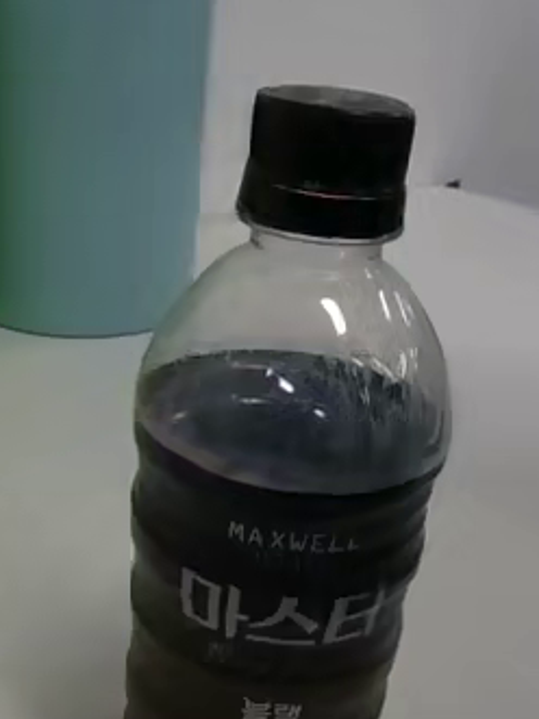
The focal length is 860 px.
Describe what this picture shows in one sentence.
A clear plastic bottle of dark drink with a black cap and Korean lettering stands on a pale surface, with a teal object behind it.

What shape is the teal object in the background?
Roughly cylindrical

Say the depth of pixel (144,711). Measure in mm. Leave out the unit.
202

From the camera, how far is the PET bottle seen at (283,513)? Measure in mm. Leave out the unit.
161

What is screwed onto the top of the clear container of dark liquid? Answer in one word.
Cap

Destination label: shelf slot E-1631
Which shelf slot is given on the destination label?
Slot E-1631

